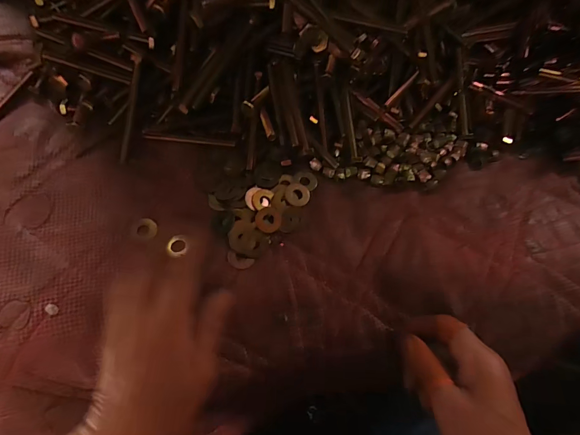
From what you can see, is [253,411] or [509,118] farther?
[509,118]

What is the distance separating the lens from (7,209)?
303 mm

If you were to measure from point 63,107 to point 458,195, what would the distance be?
42.9 cm

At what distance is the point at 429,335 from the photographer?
27.1 centimetres

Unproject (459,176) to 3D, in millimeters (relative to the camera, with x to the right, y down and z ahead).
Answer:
(175, -42, 346)

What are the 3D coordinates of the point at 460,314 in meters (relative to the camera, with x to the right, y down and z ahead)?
(0.151, 0.086, 0.296)

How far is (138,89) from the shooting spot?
332mm

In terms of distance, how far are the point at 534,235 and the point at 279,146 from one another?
0.263 m

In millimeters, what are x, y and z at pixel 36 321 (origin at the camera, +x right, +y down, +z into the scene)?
(-198, 81, 261)

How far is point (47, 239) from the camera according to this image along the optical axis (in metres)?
0.294

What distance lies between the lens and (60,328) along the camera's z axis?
0.857ft

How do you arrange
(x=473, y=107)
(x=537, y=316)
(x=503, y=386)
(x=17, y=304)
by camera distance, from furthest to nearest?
1. (x=473, y=107)
2. (x=537, y=316)
3. (x=17, y=304)
4. (x=503, y=386)

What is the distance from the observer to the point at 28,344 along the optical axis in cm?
25.8

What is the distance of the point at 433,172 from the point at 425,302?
13.5 cm

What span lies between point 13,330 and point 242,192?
8.37 inches

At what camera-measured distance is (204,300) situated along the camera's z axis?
0.228 meters

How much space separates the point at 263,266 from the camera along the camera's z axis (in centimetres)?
29.6

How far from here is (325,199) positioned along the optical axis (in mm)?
328

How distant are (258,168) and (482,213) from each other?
0.227 meters

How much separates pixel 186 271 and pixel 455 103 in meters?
0.346

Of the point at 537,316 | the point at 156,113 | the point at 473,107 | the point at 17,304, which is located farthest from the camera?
the point at 473,107

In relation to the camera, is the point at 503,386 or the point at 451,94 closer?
the point at 503,386

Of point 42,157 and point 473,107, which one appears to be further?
point 473,107
